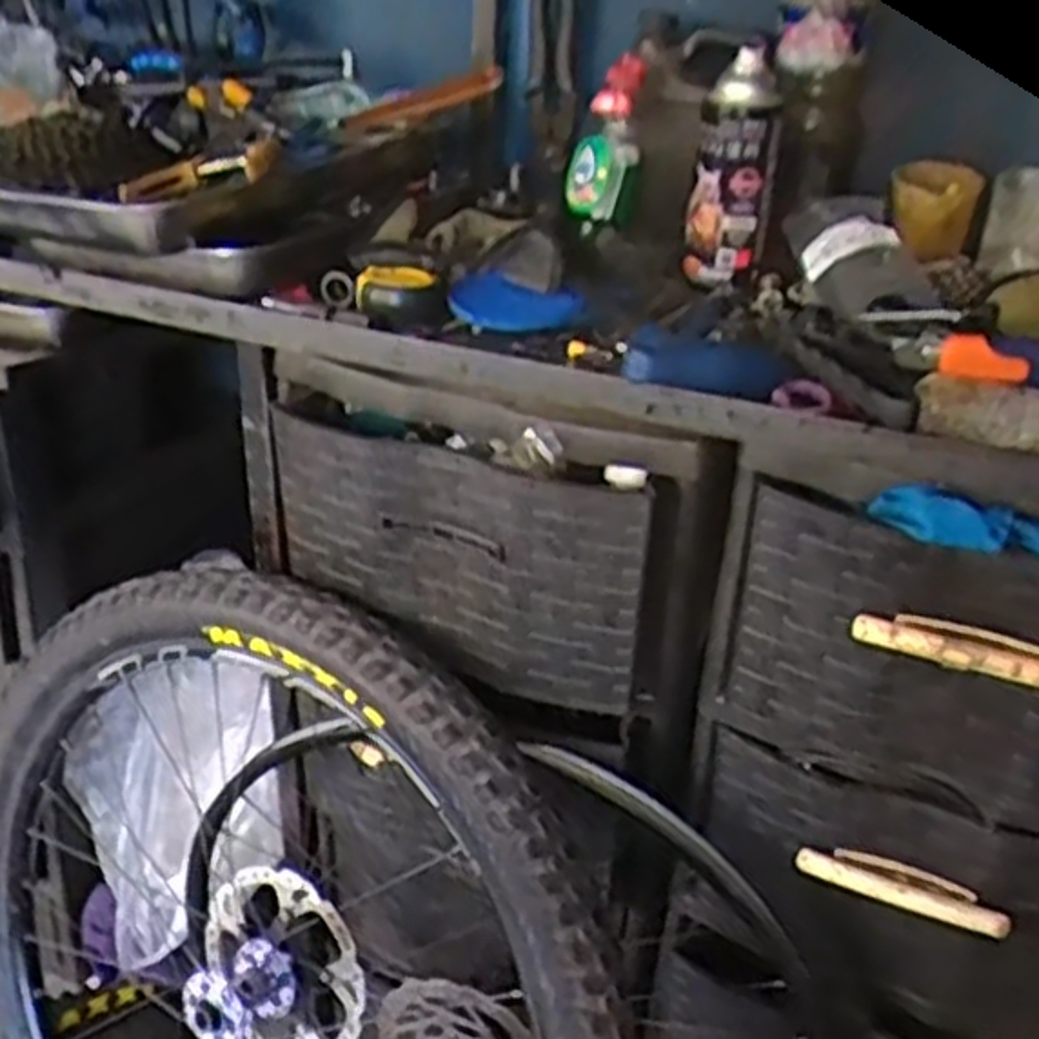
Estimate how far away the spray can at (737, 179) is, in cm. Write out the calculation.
Edge pixels: (751, 43), (711, 287)
Physical size ≈ 19.5 cm
Size in pixels = √((751 - 711)² + (287 - 43)²) = 247 px
Focal length ≈ 1100 px
Depth = focal length · physical size / size in pixels = 1100 · 19.5 / 247 = 86.8 cm
